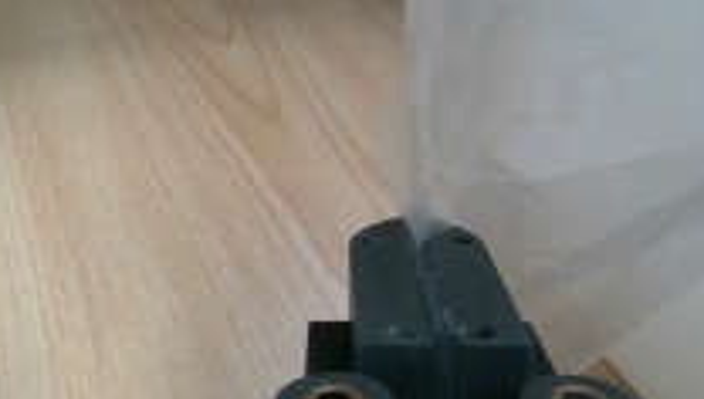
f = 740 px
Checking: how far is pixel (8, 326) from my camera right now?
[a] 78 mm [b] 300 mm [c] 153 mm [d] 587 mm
c
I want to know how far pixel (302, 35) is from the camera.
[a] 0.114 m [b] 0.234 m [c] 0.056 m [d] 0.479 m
b
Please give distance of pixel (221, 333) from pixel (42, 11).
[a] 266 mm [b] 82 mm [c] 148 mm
c
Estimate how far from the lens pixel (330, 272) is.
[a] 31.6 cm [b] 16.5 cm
b
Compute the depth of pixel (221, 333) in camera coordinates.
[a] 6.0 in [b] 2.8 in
a
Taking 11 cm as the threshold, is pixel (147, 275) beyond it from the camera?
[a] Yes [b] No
a
